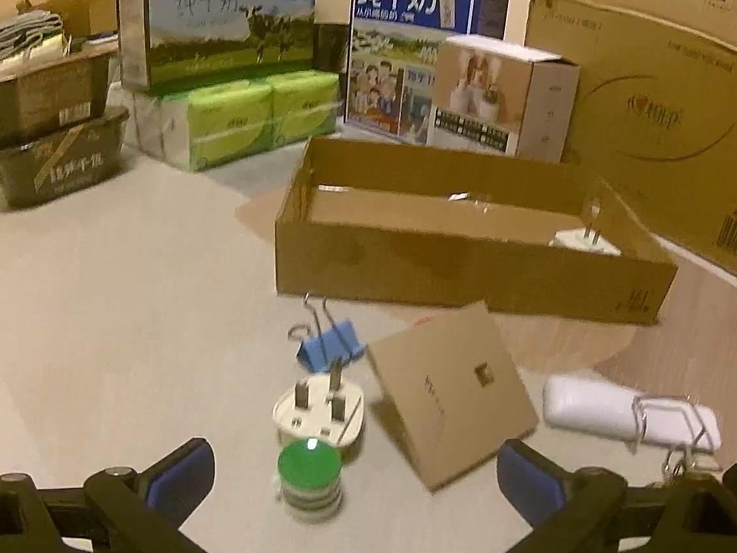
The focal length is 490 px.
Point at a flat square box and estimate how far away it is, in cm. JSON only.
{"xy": [451, 393], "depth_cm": 26.7}
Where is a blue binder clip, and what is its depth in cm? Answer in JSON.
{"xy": [331, 341], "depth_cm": 31.4}
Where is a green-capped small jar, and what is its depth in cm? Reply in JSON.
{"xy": [309, 481], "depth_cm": 21.5}
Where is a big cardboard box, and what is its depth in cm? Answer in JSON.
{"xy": [675, 104], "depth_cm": 44.3}
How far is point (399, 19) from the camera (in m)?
0.59
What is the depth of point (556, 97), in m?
0.49
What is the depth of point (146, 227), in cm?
45.0
